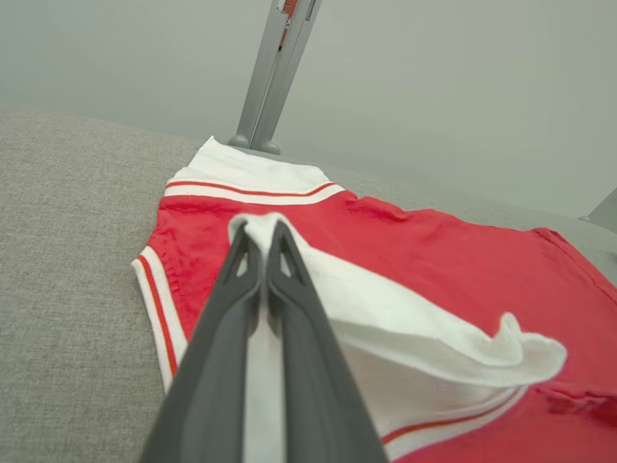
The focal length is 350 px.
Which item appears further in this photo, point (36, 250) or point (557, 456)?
point (557, 456)

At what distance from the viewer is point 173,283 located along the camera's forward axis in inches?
7.07

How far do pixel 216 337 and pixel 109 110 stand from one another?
649 mm

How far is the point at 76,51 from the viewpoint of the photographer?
0.494 metres

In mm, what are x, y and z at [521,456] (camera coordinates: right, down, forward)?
(110, 117, 199)

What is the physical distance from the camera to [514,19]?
645mm

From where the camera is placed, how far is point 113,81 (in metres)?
0.539

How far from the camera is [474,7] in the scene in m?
0.614

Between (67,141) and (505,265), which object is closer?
(67,141)

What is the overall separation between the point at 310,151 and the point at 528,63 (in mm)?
446

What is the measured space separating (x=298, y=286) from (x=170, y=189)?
18.5cm

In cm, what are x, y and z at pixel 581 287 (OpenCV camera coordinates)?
(25.9, 5.3, 37.1)

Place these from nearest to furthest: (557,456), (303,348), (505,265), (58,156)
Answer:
1. (303,348)
2. (557,456)
3. (58,156)
4. (505,265)

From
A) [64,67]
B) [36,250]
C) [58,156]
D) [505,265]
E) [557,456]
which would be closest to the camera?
[36,250]

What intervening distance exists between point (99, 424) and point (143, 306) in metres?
0.058

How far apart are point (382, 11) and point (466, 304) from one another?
51.8cm

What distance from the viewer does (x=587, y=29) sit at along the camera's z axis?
69.3cm

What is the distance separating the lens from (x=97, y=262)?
182mm

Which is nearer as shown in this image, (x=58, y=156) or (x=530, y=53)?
(x=58, y=156)

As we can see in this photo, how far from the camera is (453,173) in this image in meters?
0.852

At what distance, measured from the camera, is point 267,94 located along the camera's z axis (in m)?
0.624

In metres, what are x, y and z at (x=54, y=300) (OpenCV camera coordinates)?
(-0.126, 0.035, 0.157)

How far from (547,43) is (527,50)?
38 mm
